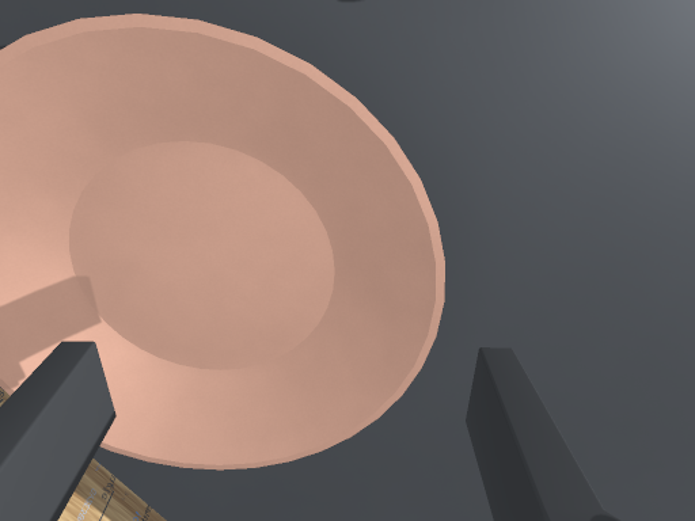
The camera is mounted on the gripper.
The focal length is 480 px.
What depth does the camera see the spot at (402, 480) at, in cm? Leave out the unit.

24.3

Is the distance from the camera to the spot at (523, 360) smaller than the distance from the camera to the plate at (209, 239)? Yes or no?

no

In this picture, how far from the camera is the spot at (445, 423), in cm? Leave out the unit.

22.3

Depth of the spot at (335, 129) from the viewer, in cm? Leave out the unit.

13.9

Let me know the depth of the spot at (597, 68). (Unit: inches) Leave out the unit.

5.9

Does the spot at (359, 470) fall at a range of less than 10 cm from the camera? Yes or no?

no

